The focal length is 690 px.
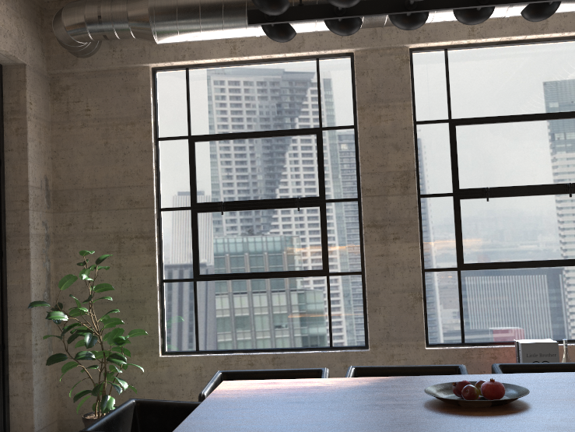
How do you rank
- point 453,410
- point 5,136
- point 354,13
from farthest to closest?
point 5,136 → point 354,13 → point 453,410

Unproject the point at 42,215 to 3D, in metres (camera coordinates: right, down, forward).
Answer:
(-2.09, -0.01, 5.84)

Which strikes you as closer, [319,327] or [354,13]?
[354,13]

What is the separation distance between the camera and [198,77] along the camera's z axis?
608cm

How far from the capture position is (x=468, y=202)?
581 centimetres

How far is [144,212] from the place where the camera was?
5973 mm

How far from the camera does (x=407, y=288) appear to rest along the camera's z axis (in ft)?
18.8

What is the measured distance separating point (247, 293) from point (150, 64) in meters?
2.17

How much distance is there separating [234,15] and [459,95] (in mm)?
2017

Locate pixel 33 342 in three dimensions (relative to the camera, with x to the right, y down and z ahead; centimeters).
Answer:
(-206, 103, 556)

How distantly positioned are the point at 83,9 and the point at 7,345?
9.08 ft

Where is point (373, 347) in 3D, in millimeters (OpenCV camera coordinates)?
(710, 1092, 5741)

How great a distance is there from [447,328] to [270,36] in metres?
3.31

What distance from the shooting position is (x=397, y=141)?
19.1 feet

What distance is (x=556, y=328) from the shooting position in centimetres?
570

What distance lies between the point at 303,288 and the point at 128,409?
2.73 metres

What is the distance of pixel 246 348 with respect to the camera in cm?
590

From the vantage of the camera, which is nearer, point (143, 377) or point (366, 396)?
point (366, 396)

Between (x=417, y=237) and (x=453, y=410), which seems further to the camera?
(x=417, y=237)

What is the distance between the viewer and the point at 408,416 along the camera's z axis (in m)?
2.76

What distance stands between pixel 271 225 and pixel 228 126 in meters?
0.95

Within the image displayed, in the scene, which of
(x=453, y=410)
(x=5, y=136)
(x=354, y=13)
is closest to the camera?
(x=453, y=410)

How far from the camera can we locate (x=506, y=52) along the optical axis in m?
5.86
